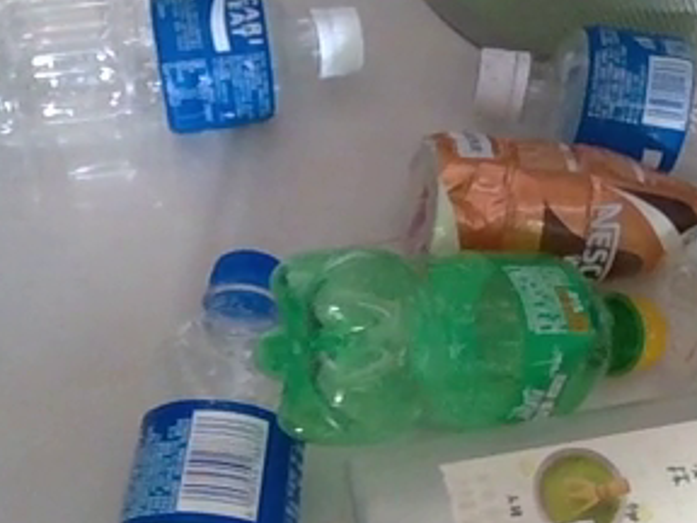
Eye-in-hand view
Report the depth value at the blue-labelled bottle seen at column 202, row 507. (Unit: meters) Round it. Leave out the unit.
0.29
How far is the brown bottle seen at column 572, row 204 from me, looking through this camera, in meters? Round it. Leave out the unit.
0.35
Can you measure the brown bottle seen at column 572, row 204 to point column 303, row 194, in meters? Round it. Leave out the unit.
0.12
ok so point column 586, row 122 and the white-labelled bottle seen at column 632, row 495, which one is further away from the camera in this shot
point column 586, row 122
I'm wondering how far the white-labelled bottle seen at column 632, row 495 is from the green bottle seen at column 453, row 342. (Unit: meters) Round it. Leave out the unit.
0.07
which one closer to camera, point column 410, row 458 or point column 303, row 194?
point column 410, row 458
